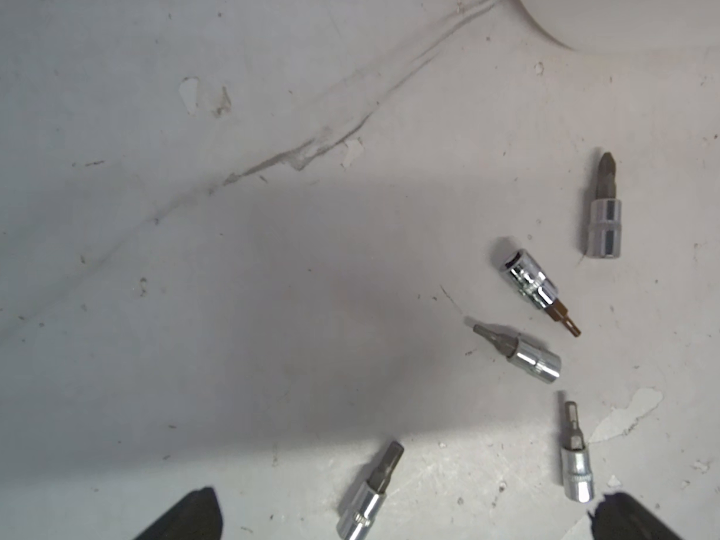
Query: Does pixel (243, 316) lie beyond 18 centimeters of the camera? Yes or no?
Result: No
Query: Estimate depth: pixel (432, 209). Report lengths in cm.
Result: 14.4 centimeters
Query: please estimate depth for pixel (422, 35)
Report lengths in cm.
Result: 14.5 centimeters
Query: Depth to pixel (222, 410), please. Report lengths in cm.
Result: 14.4 centimeters
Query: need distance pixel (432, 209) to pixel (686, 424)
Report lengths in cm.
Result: 13.4 centimeters
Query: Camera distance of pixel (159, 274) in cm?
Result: 14.4 centimeters
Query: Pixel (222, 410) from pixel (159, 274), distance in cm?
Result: 4.8 centimeters
